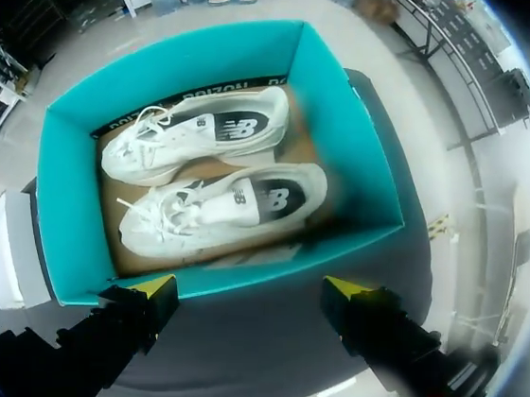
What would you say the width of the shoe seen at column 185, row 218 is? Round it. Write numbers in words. Seven centimetres
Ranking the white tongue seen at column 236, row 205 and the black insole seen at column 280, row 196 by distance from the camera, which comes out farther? The black insole
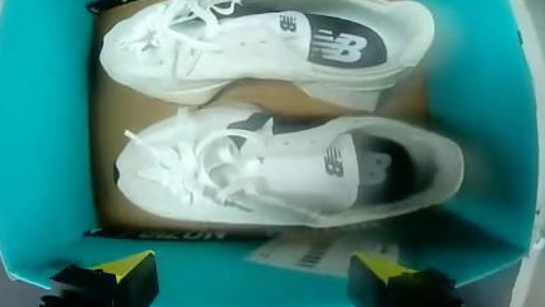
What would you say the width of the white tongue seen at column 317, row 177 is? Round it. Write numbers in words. Five centimetres
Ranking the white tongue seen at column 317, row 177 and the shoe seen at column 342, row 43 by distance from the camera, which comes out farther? The shoe
